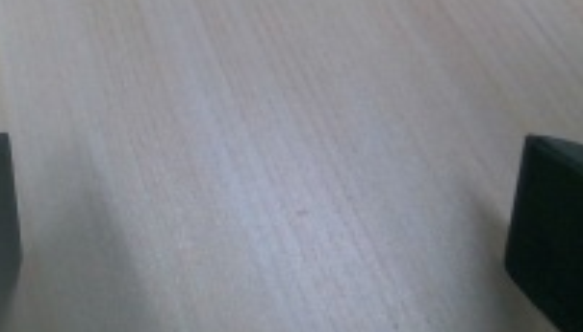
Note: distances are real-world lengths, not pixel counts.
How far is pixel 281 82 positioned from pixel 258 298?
0.041 m

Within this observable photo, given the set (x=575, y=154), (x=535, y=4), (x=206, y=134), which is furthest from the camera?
(x=535, y=4)

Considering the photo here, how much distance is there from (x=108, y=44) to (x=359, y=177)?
2.13 inches

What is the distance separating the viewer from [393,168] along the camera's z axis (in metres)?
0.114

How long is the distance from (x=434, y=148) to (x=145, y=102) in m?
0.053

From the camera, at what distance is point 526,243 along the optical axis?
95 millimetres

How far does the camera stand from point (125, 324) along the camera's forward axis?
96 millimetres

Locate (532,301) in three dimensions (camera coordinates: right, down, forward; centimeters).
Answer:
(3.6, 2.0, 10.1)

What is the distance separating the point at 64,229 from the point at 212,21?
0.050 metres

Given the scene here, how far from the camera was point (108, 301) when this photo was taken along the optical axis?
97 millimetres

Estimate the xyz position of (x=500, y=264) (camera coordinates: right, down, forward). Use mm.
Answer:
(33, 16, 108)

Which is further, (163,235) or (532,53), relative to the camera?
(532,53)

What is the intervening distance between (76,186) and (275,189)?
0.034 m

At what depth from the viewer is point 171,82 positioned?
0.381ft

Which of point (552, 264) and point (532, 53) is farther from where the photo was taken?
point (532, 53)

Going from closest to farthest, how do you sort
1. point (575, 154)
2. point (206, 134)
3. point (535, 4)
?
point (575, 154) < point (206, 134) < point (535, 4)

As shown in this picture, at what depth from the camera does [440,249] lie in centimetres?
10.8

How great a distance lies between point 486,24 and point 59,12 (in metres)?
0.086

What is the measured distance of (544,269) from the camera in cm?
9.1

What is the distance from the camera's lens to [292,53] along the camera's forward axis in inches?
4.81

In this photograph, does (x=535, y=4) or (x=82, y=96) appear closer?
(x=82, y=96)

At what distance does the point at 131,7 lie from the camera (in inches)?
4.84

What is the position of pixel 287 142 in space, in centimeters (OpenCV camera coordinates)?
(-0.1, -0.4, 11.3)
